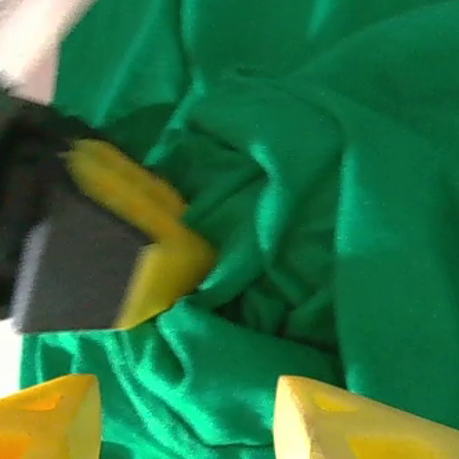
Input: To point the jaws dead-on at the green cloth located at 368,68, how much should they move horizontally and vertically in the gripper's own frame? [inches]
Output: right: 2.4, up: 1.2
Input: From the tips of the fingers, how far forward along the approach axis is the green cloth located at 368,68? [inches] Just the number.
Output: 4.7
